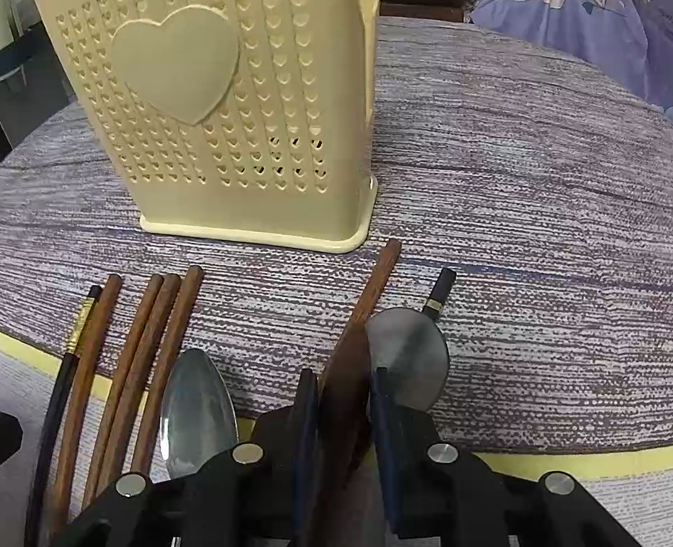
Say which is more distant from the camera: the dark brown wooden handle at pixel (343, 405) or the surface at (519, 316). The surface at (519, 316) sits farther back.
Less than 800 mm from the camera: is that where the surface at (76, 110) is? Yes
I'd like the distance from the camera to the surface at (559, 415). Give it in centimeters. Roughly 12.5 cm.
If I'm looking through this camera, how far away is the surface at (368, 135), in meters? About 0.157 m.
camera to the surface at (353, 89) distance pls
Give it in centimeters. 12.4 cm, roughly.
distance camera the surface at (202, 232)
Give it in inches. Depth: 7.6 in.
